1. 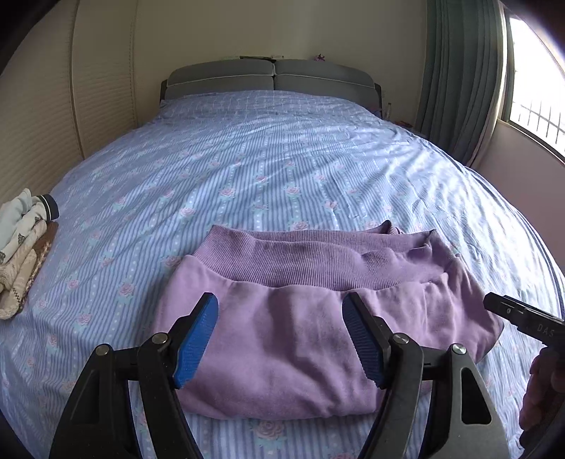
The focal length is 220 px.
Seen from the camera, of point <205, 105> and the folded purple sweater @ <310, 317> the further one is point <205, 105>.
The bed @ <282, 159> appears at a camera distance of 42.1 cm.
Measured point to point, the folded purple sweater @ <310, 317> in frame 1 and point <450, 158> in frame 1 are 108.9 cm apart.
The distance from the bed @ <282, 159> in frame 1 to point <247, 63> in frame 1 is 157.8 cm.
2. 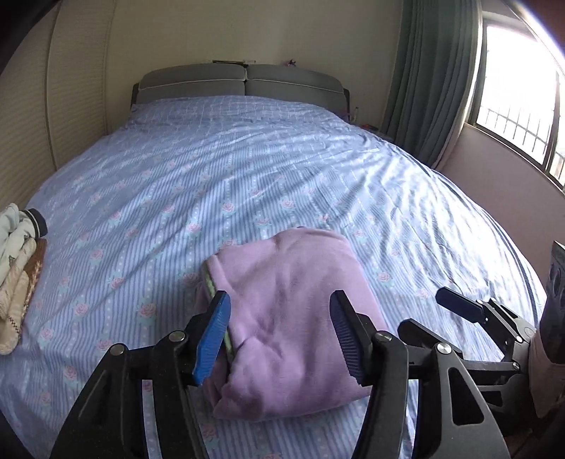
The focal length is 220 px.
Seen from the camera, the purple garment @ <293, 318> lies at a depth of 17.2 cm.
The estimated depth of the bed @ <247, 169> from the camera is 46.0 cm.
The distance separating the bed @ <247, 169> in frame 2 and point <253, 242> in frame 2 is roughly 28.1 cm.
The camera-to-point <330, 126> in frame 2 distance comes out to 117.1 cm.
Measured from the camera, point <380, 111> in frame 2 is 195.2 cm away.
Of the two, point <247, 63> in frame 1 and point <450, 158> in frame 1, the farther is point <247, 63> in frame 1.
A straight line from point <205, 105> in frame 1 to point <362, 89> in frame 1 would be 128.1 cm long.
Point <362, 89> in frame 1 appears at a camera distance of 141.5 cm.
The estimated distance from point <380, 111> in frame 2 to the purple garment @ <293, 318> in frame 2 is 261.0 cm.
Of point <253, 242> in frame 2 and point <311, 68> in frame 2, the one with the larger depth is point <311, 68> in frame 2.
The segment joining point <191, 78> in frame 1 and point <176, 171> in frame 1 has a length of 157.3 cm.
